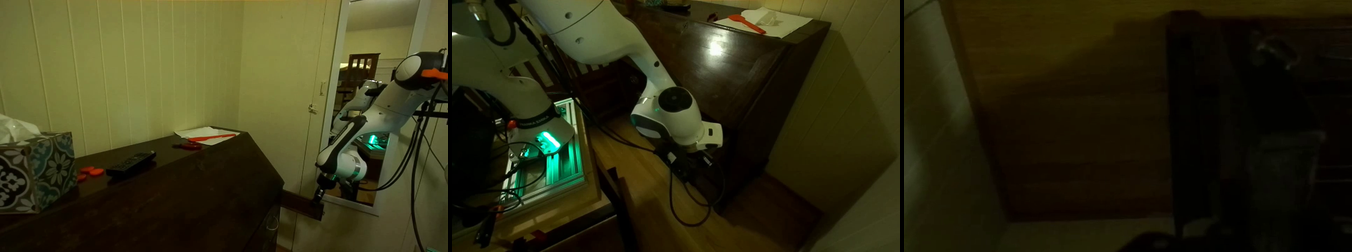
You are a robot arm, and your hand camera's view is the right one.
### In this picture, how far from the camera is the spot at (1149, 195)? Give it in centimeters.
~112.6 cm

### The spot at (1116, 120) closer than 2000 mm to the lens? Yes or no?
Yes

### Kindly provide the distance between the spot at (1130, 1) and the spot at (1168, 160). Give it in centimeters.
~37.5 cm

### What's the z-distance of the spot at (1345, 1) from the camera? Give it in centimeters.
~84.4 cm

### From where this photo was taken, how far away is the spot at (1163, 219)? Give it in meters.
~1.148 m

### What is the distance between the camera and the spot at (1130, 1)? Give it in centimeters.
~88.3 cm

